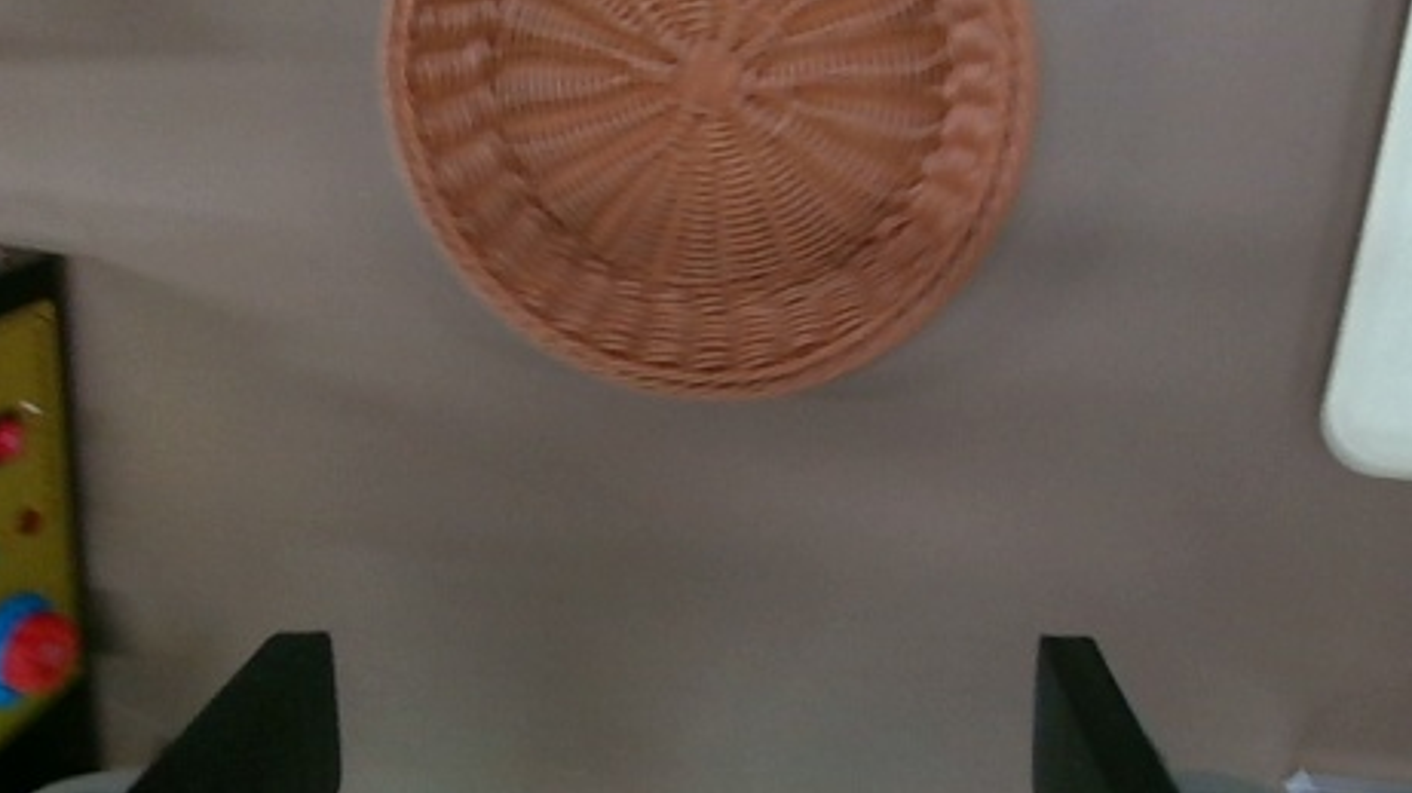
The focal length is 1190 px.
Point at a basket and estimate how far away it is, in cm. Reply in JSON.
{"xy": [709, 41], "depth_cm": 56.6}
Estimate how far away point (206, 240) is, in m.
0.628
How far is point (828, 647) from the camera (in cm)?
65.5
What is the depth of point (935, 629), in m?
0.646
